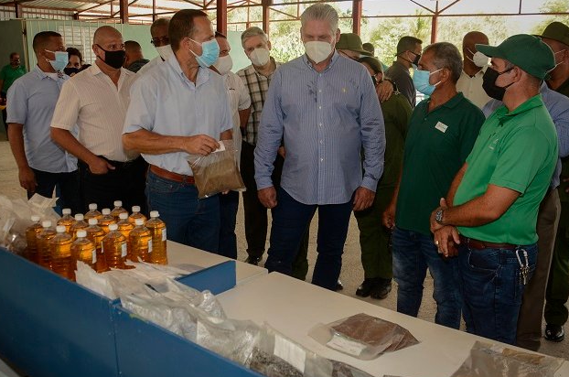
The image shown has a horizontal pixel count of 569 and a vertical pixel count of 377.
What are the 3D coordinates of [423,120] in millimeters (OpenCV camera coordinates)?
(636, -313, 2407)

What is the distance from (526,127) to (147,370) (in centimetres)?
140

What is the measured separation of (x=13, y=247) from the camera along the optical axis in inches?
74.1

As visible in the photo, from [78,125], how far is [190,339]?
2.31 metres

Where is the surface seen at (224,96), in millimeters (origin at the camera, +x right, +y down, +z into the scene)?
(-310, -475, 2703)

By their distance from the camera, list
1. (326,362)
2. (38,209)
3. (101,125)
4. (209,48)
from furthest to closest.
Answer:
(101,125) → (209,48) → (38,209) → (326,362)

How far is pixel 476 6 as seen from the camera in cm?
1290

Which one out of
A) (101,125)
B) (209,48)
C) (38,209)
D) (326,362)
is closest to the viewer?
(326,362)

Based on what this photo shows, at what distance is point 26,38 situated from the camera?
11.0 meters

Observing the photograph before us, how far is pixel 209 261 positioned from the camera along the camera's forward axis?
2.07 metres

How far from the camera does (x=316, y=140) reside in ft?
8.80

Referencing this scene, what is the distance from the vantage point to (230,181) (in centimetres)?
255

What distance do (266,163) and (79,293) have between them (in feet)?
4.79

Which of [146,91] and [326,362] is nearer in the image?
[326,362]

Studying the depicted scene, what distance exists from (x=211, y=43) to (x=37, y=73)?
5.46 feet

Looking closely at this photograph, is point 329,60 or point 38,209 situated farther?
point 329,60

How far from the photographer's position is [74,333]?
1.58 m

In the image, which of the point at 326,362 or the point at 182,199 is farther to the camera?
the point at 182,199

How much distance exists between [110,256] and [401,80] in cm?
304

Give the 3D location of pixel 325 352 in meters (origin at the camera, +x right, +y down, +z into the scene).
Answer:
(0.11, 0.46, 1.46)

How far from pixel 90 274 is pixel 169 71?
130cm

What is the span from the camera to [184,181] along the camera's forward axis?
254 cm

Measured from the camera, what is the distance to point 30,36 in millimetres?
11007
